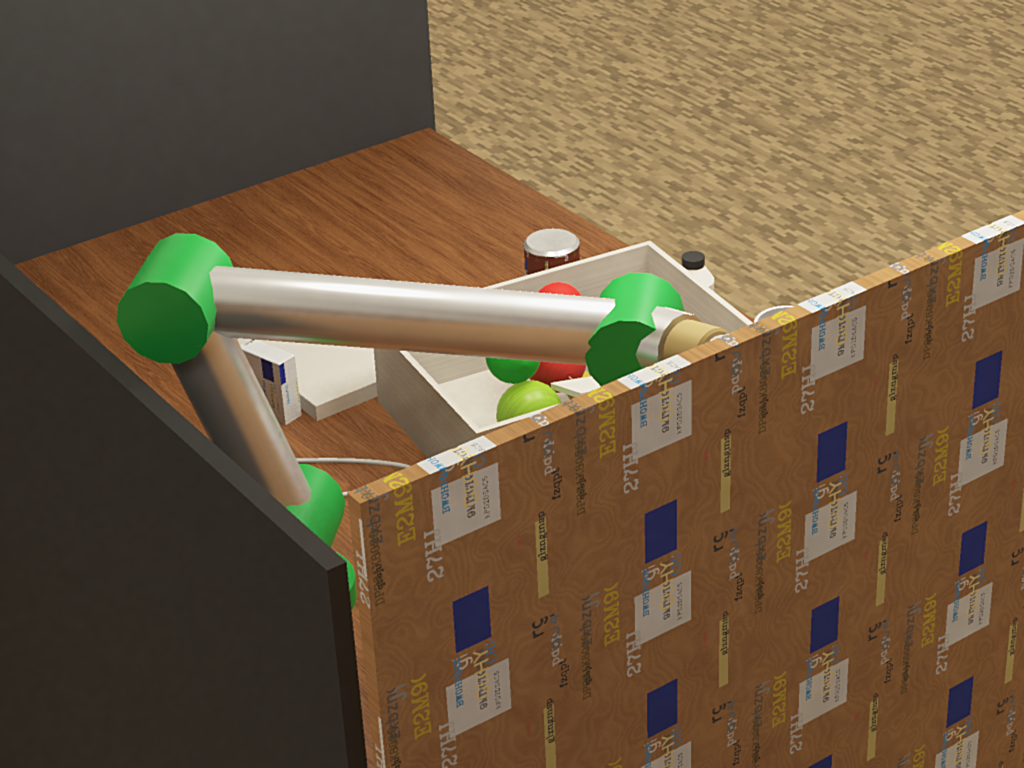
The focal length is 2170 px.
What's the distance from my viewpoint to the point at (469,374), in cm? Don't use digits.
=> Two hundred seventy-nine centimetres
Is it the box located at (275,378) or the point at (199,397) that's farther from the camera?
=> The box located at (275,378)
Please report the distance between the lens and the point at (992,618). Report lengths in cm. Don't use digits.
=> Two hundred thirty-nine centimetres
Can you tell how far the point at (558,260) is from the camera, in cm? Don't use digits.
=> Two hundred eighty-five centimetres
